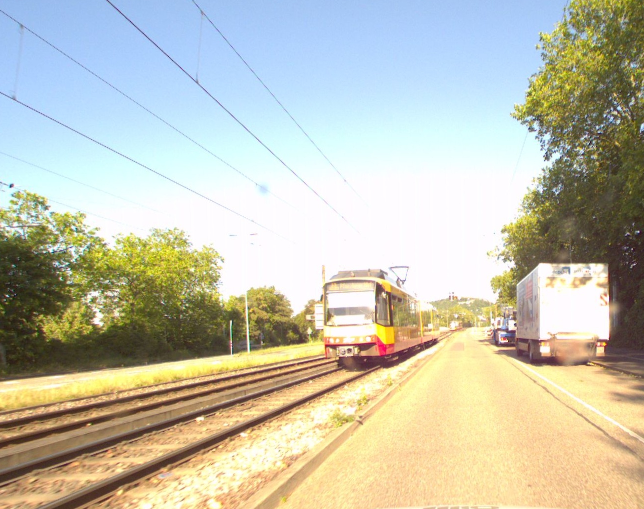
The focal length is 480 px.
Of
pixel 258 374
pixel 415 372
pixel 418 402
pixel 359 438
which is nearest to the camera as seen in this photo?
pixel 359 438

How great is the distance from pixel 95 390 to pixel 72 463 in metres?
8.14

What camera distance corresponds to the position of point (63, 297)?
37638 mm

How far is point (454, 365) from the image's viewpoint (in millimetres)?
18219

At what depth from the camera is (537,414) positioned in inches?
285

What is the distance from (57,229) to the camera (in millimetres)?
38450

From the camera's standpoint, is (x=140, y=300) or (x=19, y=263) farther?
(x=140, y=300)

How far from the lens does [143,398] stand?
13.1 meters

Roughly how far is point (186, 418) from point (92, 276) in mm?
39869

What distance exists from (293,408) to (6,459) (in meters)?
4.13

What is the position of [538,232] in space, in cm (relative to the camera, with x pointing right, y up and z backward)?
(1932, 222, -4030)

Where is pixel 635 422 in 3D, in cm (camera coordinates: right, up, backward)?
(476, -249, -616)

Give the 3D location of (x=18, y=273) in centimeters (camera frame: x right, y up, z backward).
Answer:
(-1745, -156, -3530)

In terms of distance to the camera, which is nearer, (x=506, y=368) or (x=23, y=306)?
(x=506, y=368)

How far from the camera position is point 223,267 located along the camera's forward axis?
6118 cm

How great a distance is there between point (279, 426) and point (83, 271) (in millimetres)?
36448

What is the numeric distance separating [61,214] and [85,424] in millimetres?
31703

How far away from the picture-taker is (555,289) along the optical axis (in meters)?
15.8

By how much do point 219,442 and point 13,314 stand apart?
109 feet

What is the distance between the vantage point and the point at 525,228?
42.7 m

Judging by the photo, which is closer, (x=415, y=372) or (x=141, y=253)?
(x=415, y=372)

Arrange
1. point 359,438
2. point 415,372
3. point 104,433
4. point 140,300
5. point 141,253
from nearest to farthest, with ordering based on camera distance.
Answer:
1. point 359,438
2. point 104,433
3. point 415,372
4. point 141,253
5. point 140,300

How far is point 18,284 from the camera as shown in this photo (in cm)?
3507
